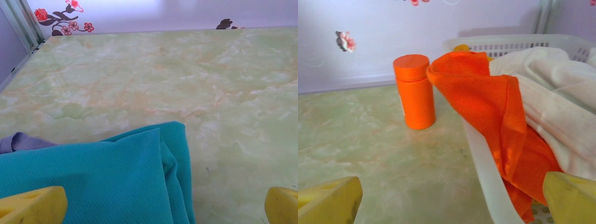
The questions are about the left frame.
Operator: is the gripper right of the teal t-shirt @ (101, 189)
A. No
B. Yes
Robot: B
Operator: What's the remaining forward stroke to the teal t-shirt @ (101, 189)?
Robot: 0.015m.
